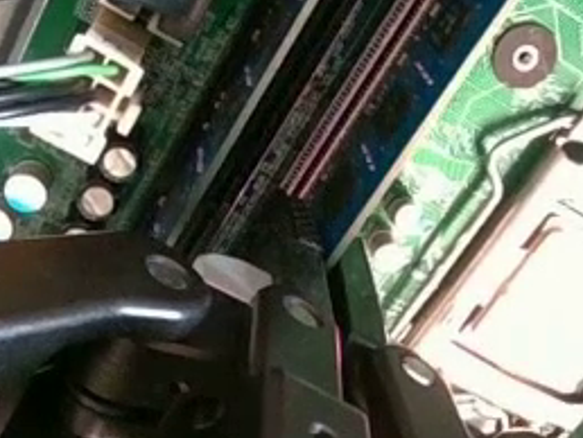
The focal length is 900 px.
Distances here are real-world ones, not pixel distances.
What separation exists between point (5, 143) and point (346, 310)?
2.88 inches

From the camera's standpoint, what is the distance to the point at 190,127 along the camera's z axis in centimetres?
16.3

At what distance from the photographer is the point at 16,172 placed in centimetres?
16.6

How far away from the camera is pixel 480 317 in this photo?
18.7cm

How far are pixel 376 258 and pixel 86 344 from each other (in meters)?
0.088

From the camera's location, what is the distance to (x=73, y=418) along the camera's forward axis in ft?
0.363

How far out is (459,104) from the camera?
17.3 cm

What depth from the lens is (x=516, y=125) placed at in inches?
6.91

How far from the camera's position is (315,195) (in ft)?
0.552

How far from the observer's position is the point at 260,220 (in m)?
0.162

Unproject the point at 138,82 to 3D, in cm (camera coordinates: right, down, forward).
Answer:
(-2.5, -2.2, 14.7)

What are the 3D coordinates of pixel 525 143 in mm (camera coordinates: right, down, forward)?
(44, -14, 177)

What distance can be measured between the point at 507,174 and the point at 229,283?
0.236 feet

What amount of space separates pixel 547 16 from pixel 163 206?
7.7cm

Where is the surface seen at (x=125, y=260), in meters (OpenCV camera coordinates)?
(-0.021, 0.005, 0.114)

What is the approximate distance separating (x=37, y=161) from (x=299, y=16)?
0.194 feet

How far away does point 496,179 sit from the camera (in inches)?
7.01

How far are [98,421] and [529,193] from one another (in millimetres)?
102
